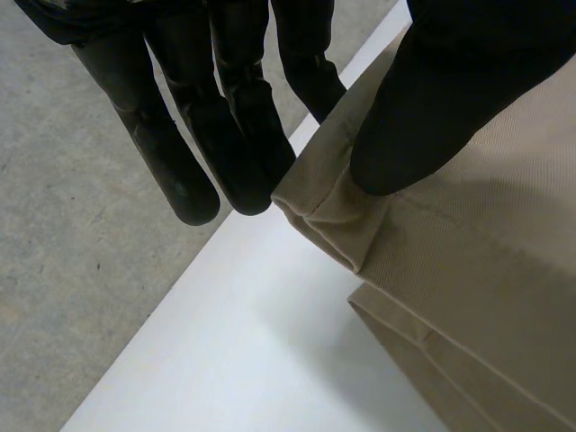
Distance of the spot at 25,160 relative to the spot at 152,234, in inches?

around 7.1 inches

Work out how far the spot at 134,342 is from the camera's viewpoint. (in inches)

around 19.2 inches

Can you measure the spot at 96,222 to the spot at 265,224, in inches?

around 9.2 inches

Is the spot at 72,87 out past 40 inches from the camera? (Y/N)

N

